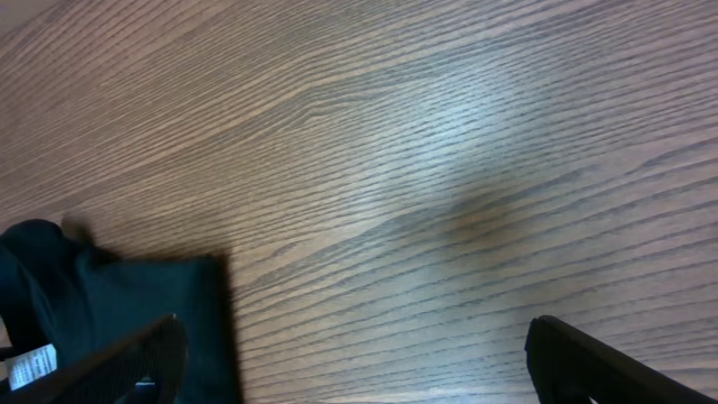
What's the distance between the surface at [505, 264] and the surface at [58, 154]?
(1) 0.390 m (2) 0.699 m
1
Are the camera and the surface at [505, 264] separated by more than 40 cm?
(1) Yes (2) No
2
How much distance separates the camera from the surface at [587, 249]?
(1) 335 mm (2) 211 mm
2
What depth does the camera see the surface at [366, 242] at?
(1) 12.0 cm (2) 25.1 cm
2
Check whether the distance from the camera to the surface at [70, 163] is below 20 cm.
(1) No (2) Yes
1
